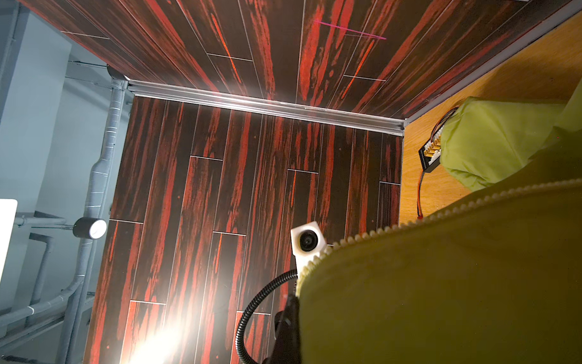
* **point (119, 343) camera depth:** 687 mm
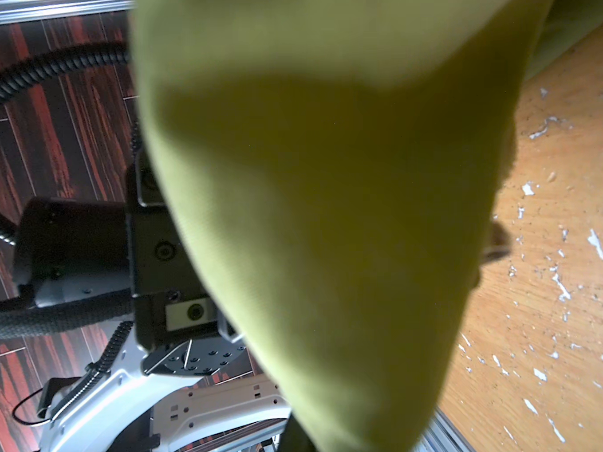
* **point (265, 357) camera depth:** 76 mm
